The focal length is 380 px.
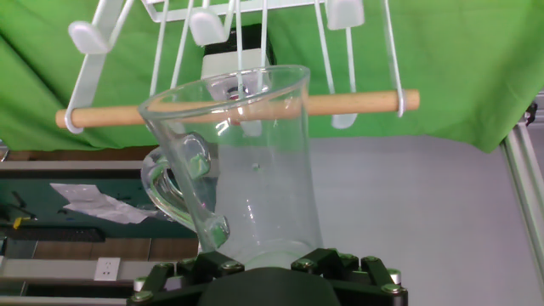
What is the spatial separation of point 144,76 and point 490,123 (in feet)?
1.50

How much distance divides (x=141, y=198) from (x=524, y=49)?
2.979 feet

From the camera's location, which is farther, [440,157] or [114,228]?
[114,228]

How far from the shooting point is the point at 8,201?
3.511 ft

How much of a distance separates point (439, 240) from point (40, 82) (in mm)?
650

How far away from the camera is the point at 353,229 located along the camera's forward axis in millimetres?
677

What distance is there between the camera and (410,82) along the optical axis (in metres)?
0.50

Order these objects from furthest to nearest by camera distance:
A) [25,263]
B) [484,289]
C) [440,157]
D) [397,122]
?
[25,263] → [440,157] → [484,289] → [397,122]

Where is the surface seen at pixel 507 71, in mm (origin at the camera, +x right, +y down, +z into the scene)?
(276, -92, 458)

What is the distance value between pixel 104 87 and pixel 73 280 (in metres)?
1.01

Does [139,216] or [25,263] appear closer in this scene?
[139,216]

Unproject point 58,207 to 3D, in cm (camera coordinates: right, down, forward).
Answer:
(-61.5, 16.6, 109.7)

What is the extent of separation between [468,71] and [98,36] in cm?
42.3

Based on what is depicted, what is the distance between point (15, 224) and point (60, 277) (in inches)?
8.88

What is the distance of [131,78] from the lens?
50.6cm

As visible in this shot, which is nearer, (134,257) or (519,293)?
(519,293)

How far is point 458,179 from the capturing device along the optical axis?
698 mm

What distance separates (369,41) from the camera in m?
0.44

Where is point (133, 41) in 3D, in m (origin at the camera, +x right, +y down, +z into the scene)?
(-0.164, -0.126, 0.449)

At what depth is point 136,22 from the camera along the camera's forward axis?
0.42 m

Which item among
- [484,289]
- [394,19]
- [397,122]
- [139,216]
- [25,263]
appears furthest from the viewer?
[25,263]

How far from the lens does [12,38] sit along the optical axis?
45.0 cm

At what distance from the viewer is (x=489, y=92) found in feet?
1.60
